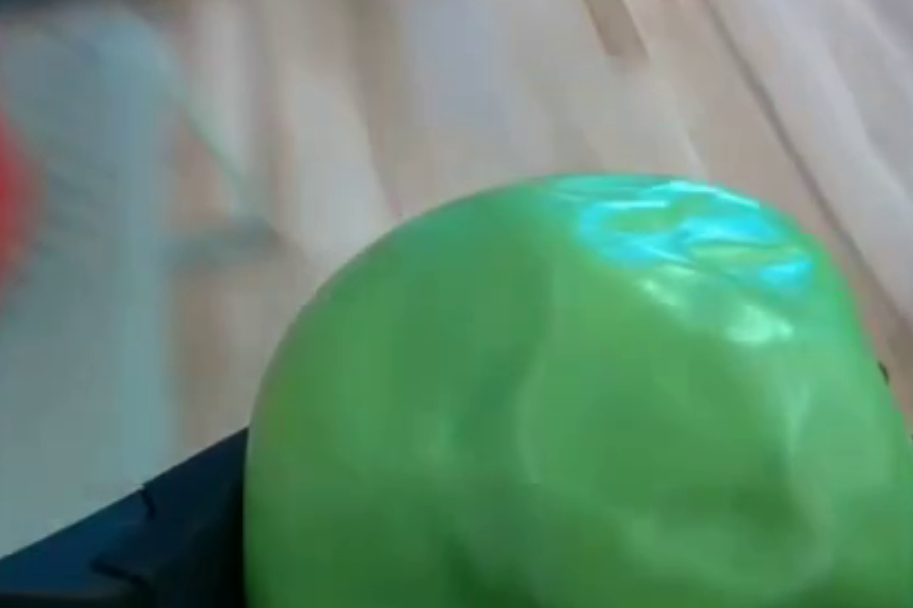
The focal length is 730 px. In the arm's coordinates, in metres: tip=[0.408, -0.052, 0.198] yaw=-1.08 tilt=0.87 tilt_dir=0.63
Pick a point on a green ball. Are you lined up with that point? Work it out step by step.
Green ball: pixel (586, 522)
Spot straight below the gripper: (575, 432)
Error right in the picture: about 0.004 m
Error up in the picture: about -0.024 m
Picture right, in the arm's axes = (cos(yaw), sin(yaw)) = (cos(-1.08), sin(-1.08)) = (0.471, -0.882)
Picture up, in the arm's axes = (-sin(yaw), cos(yaw)) = (0.882, 0.471)
Move = error right * picture right + error up * picture up = 0.004 * (0.471, -0.882) + (-0.024) * (0.882, 0.471) = (-0.019, -0.015) m
Goal = tip + move = (0.408, -0.052) + (-0.019, -0.015) = (0.389, -0.067) m
Distance to move = sqrt((-0.019)^2 + (-0.015)^2) = 0.024 m
Lined up (within 0.02 m)? 0.024 >= 0.02, so no
